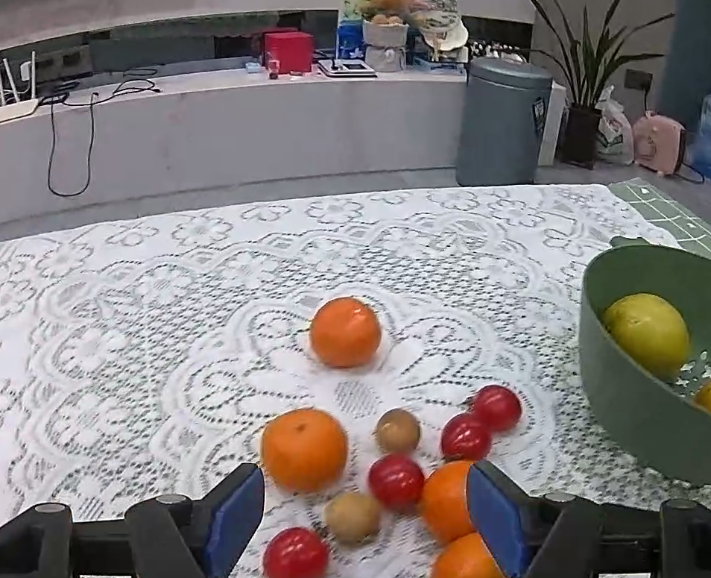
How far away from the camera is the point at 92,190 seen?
1482 mm

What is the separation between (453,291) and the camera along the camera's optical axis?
0.464m

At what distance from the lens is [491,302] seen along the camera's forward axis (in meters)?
0.454

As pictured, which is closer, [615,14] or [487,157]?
[487,157]

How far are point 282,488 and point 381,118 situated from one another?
4.929ft

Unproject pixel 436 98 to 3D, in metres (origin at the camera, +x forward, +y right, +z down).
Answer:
(1.658, 0.248, -0.596)

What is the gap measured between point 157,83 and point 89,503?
1.522m

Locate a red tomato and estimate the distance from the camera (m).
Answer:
[295,560], 0.231 m

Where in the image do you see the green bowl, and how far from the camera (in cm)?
[623,411], 28.8 cm

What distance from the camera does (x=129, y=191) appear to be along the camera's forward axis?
152.3 centimetres

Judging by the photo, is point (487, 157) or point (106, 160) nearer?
point (106, 160)

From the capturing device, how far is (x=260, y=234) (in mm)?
532

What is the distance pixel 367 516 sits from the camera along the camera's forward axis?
25.8 cm

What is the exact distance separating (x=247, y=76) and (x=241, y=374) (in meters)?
1.417

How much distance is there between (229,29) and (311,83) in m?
0.393

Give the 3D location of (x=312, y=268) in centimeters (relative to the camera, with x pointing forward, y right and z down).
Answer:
(48.5, -3.7, -1.8)

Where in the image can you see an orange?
(304,450)

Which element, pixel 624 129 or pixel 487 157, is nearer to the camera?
pixel 487 157

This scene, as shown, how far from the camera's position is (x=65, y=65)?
4.837 feet

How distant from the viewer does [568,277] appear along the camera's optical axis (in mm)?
493

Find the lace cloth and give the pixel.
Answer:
[64,366]
